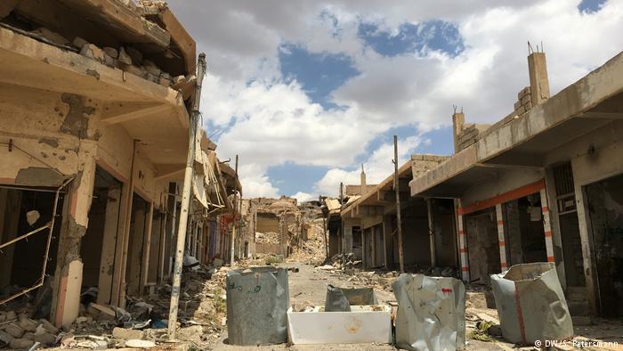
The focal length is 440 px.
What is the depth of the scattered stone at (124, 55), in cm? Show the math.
Edge pixels: (119, 47), (132, 64)
Actual size: about 32.1 cm
Size in pixels = sqrt((132 - 119)^2 + (64 - 47)^2) = 21 px
Depth = focal length * actual size / size in pixels = 440 * 32.1 / 21 = 672.6 cm
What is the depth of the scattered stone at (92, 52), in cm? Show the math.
Edge pixels: (81, 48), (105, 58)
Actual size: about 36.4 cm
Size in pixels = sqrt((105 - 81)^2 + (58 - 48)^2) = 26 px
Depth = focal length * actual size / size in pixels = 440 * 36.4 / 26 = 616.0 cm
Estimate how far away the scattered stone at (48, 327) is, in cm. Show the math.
Edge pixels: (39, 319), (57, 333)
Actual size: about 31.7 cm
Size in pixels = sqrt((57 - 39)^2 + (333 - 319)^2) = 23 px
Depth = focal length * actual size / size in pixels = 440 * 31.7 / 23 = 606.4 cm
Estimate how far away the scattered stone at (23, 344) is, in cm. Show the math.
Edge pixels: (9, 344), (33, 344)
Actual size: about 30.6 cm
Size in pixels = 33 - 9 = 24 px
Depth = focal length * actual size / size in pixels = 440 * 30.6 / 24 = 561.0 cm
